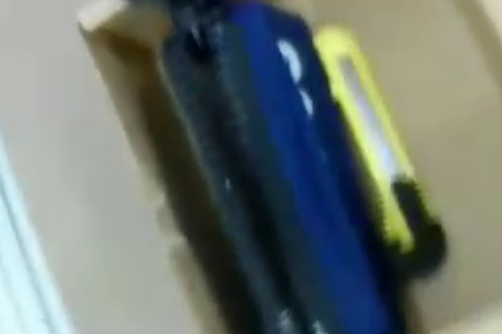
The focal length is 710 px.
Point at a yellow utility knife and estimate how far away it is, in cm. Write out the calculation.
Position in the image: (411, 227)
Endpoints: (320, 30), (431, 272)
Size in the image = sqrt((431 - 320)^2 + (272 - 30)^2) = 266 px
Real size ≈ 14.8 cm
Distance from the camera = focal length * real size / size in the image = 710 * 14.8 / 266 = 39.5 cm
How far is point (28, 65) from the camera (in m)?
0.48
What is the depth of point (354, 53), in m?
0.38
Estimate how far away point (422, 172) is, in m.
0.38
